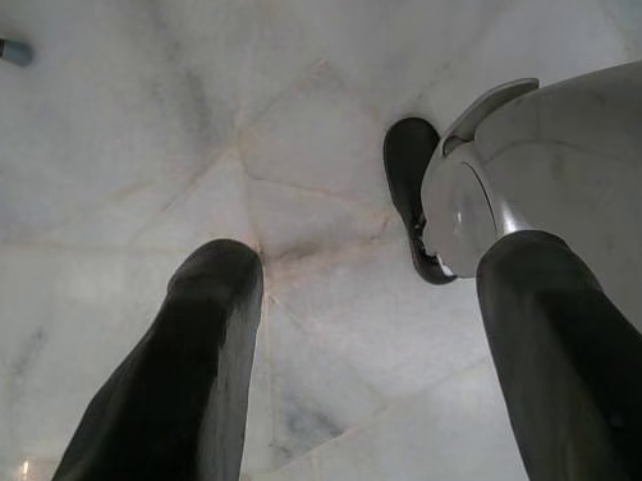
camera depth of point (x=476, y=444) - 65 cm
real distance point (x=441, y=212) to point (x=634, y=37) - 35 cm
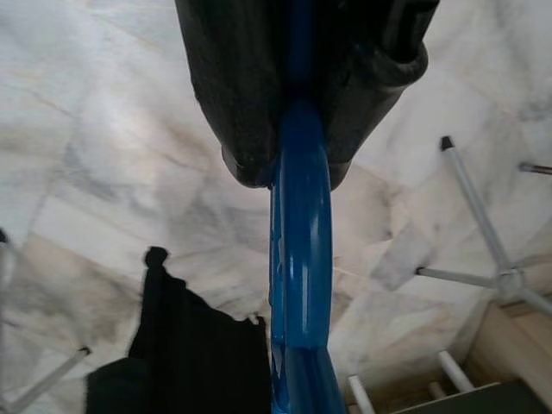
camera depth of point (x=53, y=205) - 79 cm
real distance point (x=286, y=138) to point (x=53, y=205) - 89 cm
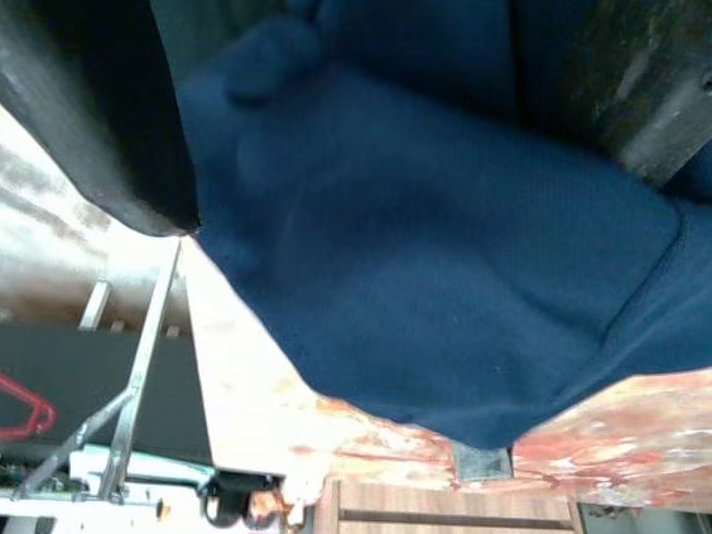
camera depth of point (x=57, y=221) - 144 cm
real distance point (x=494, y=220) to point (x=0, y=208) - 169 cm
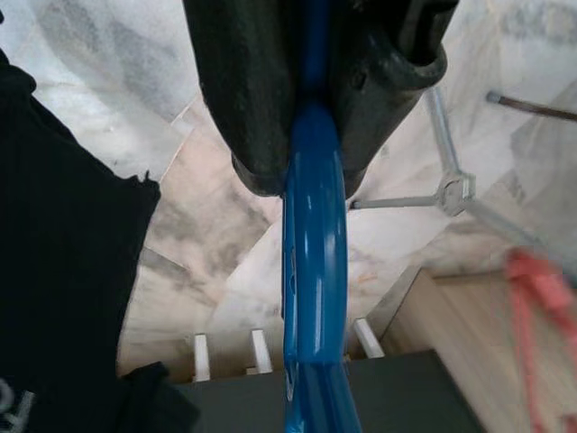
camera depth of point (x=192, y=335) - 123 cm
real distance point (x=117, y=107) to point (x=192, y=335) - 80 cm
